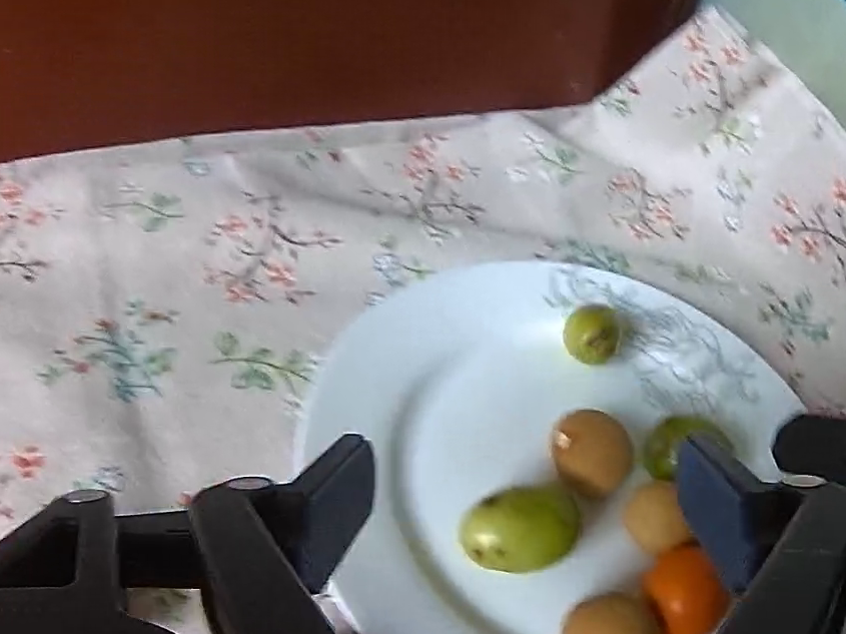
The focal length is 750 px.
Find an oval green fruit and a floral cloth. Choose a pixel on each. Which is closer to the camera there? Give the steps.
Oval green fruit: at (521, 529), depth ≈ 20.8 cm
Floral cloth: at (28, 278), depth ≈ 24.7 cm
Depths: 20.8 < 24.7
Closer to the camera: oval green fruit
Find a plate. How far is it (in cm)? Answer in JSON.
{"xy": [378, 359], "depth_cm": 26.1}
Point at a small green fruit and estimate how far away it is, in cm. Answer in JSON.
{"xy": [591, 334], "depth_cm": 29.1}
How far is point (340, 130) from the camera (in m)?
0.353
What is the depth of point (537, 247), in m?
0.335
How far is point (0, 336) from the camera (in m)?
0.225
